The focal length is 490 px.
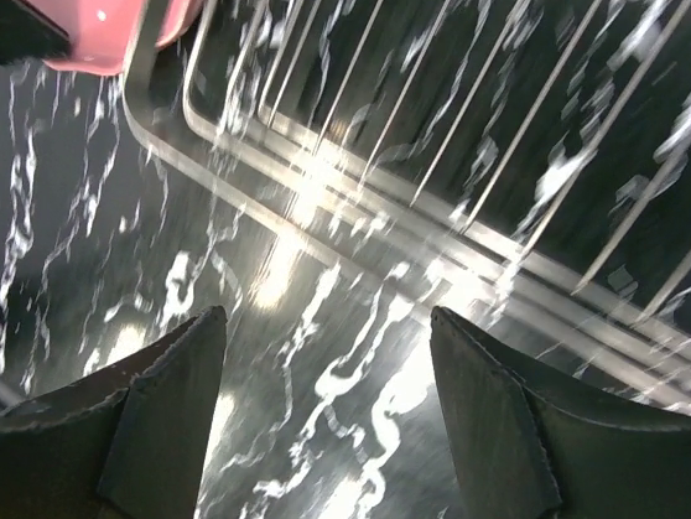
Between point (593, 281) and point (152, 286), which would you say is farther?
point (152, 286)

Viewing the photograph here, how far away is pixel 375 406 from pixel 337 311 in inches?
2.59

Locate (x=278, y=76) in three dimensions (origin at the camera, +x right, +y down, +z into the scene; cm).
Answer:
(-4.0, -10.9, 28.6)

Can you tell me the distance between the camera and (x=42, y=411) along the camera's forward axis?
7.2 centimetres

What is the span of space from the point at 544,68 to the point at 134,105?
10.11 inches

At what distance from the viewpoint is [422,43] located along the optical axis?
0.838ft

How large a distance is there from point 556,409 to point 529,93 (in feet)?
0.69

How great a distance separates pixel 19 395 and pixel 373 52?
1.393ft

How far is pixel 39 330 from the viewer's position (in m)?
0.40

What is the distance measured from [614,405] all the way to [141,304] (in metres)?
0.34

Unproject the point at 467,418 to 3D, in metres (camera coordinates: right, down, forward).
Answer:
(0.027, 0.036, 0.110)

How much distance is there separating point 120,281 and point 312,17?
0.23 metres

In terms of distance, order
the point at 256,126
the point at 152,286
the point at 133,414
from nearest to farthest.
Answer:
the point at 133,414, the point at 256,126, the point at 152,286

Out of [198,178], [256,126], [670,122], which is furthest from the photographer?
[198,178]

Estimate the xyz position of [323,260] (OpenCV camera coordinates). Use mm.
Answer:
(-14, 1, 300)

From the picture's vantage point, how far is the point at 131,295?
359 mm

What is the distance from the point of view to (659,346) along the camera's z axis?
24.8 cm

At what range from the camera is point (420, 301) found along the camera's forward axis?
0.28 m

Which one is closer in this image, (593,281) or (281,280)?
(593,281)

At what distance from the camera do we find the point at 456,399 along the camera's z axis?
119 millimetres

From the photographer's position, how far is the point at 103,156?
0.34 meters

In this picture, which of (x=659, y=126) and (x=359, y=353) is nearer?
(x=659, y=126)

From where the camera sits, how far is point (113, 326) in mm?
372
